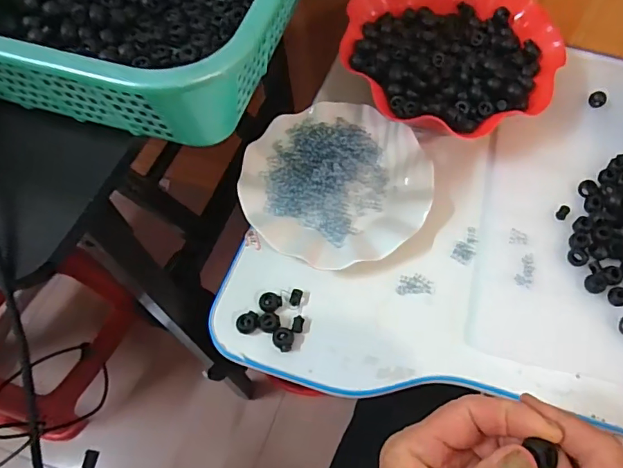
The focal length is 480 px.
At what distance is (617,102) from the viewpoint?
504 mm

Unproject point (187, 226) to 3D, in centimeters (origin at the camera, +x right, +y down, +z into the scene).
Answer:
(-15.2, -0.9, 61.3)

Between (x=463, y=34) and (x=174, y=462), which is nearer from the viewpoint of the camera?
(x=463, y=34)

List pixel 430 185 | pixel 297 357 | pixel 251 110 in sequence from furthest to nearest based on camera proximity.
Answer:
pixel 251 110, pixel 430 185, pixel 297 357

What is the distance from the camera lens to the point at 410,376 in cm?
39.0

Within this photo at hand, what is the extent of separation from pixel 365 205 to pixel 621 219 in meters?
0.245

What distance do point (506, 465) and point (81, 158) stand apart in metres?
0.373

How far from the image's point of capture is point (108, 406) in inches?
40.24

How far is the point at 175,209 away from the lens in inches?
23.63

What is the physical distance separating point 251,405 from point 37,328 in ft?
1.895

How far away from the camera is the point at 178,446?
98.5 centimetres

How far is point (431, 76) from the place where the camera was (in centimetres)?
47.4

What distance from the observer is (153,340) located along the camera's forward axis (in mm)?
1025

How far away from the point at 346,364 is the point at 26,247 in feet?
0.836

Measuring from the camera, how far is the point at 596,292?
0.399 meters

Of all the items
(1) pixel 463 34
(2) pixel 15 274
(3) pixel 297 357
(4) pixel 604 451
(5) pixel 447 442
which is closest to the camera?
(4) pixel 604 451

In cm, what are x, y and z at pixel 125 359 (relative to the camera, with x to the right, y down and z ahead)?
(-37.7, 26.0, 101.3)

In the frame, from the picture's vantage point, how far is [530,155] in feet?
1.584

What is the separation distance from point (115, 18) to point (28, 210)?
18.3 centimetres

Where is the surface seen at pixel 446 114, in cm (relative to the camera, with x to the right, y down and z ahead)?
(13.0, -11.4, 44.9)

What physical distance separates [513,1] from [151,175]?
45.9cm

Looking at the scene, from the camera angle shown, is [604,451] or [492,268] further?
[492,268]

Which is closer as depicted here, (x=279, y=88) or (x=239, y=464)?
(x=279, y=88)
